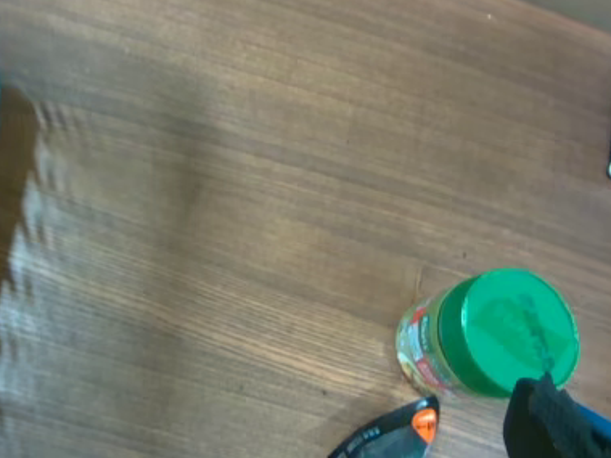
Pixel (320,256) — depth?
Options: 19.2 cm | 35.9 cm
35.9 cm

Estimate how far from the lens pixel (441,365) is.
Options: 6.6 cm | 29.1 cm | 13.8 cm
29.1 cm

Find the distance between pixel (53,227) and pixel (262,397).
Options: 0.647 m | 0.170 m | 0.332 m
0.170 m

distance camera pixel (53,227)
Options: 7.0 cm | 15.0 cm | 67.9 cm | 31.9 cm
31.9 cm

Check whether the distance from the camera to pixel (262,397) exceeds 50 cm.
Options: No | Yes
No

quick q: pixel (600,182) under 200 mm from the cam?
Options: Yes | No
No

